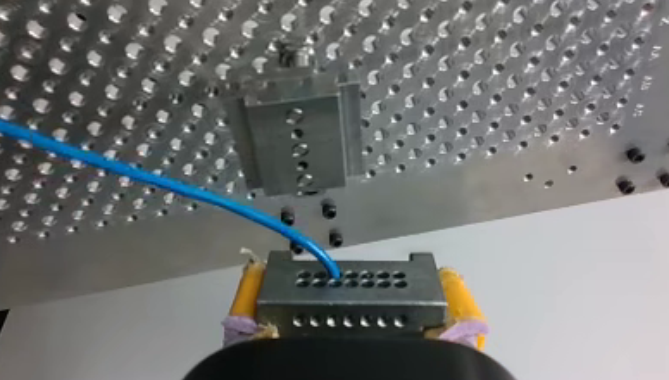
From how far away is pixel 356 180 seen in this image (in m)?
0.344

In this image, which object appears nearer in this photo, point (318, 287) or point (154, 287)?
point (318, 287)

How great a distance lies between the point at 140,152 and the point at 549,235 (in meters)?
0.330

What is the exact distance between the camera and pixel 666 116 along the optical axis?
1.087 ft

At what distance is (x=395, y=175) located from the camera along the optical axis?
343 millimetres

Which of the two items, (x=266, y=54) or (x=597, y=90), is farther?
(x=597, y=90)

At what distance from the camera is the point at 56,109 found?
288 mm

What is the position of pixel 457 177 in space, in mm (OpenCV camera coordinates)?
(83, -9, 349)

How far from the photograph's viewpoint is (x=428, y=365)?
0.079 metres

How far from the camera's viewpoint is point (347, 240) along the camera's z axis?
0.380 m

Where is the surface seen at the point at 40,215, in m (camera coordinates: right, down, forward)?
(-0.188, 0.016, 0.337)

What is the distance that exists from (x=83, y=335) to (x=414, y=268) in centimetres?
46.8

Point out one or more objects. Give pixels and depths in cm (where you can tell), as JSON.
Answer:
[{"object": "connector", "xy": [349, 301], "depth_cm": 11.0}, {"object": "holder", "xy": [292, 144], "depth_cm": 17.5}, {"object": "blue cable", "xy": [150, 175]}]

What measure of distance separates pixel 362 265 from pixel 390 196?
0.769ft

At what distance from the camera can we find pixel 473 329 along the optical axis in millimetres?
112

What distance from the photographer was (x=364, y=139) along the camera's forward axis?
0.322 m

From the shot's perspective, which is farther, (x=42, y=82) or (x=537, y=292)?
(x=537, y=292)
